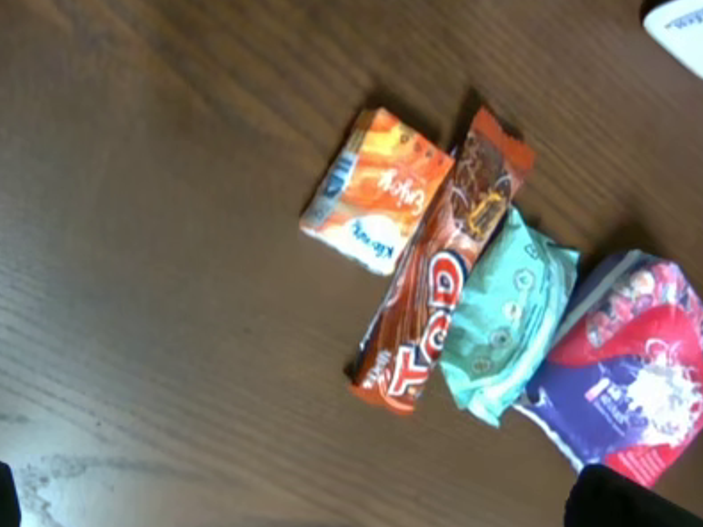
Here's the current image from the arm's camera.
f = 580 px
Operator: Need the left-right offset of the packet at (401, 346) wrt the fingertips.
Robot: Right: 65 mm
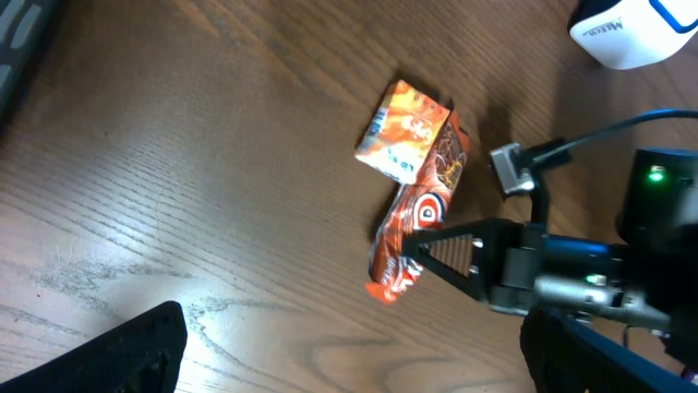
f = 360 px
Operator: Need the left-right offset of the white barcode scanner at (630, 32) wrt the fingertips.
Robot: Right: 254 mm
